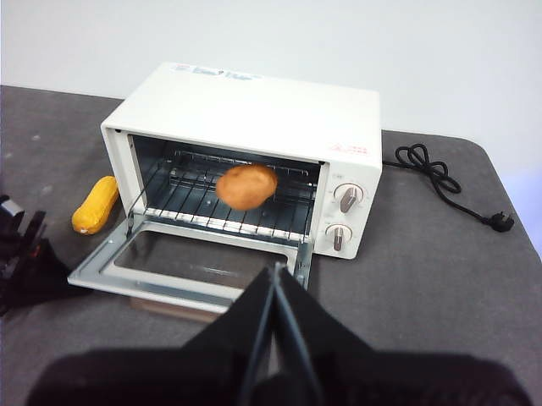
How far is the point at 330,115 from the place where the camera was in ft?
1.76

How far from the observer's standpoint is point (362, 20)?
2.453 feet

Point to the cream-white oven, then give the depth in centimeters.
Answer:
[246, 101], 54.9 centimeters

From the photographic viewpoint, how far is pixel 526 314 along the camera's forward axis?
56.2 cm

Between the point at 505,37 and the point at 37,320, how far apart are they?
3.028 feet

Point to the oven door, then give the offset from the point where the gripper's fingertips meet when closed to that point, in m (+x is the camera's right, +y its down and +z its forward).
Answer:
[182, 263], offset (-0.144, 0.068, 0.444)

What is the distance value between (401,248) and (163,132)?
1.369 ft

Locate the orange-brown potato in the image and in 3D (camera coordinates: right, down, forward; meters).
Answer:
[246,187], at (-0.042, -0.020, 0.518)

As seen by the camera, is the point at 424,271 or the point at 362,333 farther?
the point at 424,271

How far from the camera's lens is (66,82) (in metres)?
0.90

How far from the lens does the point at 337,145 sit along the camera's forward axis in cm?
48.2

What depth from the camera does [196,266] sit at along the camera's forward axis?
576 mm

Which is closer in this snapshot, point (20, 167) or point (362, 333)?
point (362, 333)

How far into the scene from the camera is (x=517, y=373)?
493 millimetres

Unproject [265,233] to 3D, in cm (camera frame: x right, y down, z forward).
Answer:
(-1.9, 4.9, 57.5)

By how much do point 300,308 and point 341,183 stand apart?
0.40 meters

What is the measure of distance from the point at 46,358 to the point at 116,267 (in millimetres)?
131

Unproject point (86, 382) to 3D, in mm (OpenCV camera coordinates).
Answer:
(-26, 25, 52)

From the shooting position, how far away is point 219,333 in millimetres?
85

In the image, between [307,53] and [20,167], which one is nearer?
[20,167]
